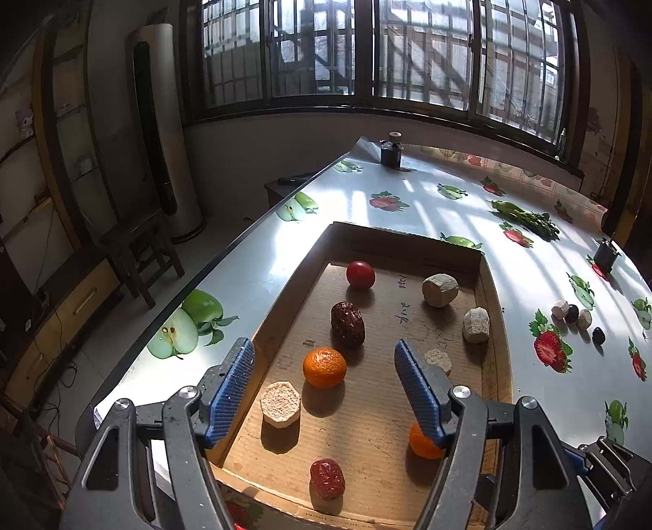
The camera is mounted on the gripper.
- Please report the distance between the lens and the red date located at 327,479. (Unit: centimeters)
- Approx. 12.1 cm.
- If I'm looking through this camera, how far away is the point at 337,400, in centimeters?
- Approx. 18.2 cm.
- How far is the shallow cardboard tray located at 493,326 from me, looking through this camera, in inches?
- Approx. 8.0 in.
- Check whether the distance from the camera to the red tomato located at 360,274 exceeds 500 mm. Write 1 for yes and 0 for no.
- 0
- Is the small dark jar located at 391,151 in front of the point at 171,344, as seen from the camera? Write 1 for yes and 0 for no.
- 0
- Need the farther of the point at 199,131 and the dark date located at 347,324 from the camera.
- The point at 199,131.
